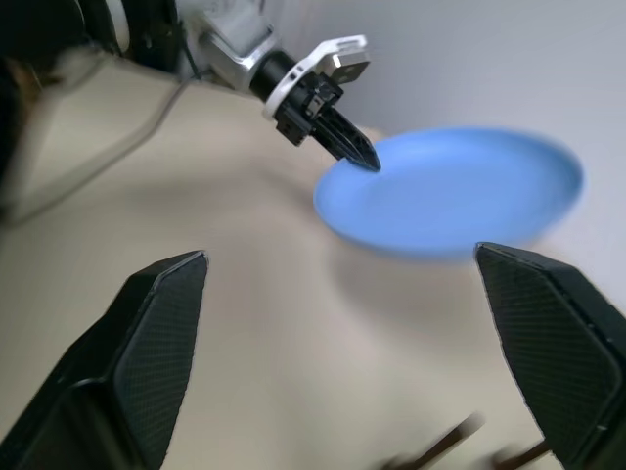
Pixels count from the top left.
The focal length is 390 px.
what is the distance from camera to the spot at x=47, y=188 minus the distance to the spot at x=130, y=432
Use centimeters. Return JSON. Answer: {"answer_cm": 30.4}
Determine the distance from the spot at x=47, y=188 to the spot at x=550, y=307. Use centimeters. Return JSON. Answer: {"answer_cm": 41.8}
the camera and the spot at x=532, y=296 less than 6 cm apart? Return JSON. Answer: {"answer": false}
